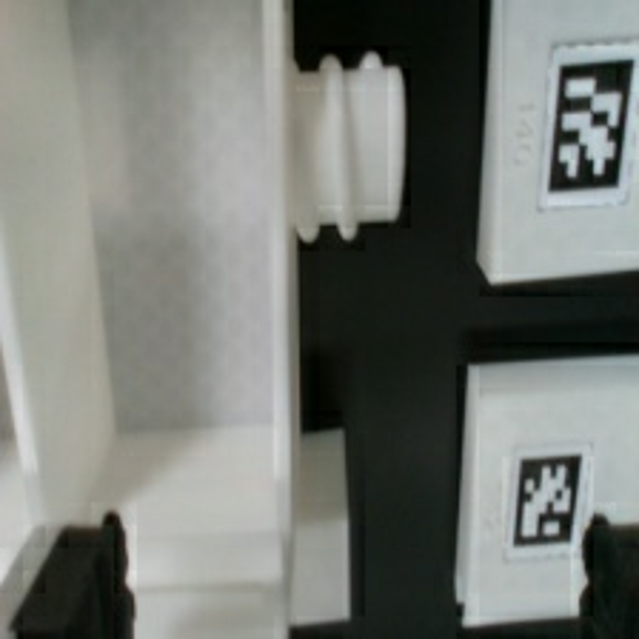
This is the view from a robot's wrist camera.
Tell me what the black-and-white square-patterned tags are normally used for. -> They are normally used as markers that a camera can detect to identify an object or work out its position.
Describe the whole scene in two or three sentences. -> A white open compartment with a pale grey inner surface fills the left side, and a ribbed white cylindrical piece sticks out from its edge over a black surface. On the right are two white blocks, each carrying a black-and-white patterned tag. Dark gripper fingers show at the two bottom corners.
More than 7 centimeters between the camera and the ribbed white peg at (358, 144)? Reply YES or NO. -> YES
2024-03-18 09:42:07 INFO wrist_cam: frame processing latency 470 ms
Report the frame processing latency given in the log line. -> The frame processing latency was 470 ms.
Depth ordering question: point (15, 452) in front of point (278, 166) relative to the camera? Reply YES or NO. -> NO
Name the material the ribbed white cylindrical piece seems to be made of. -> Probably white plastic.
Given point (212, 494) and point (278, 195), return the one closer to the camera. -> Point (278, 195)
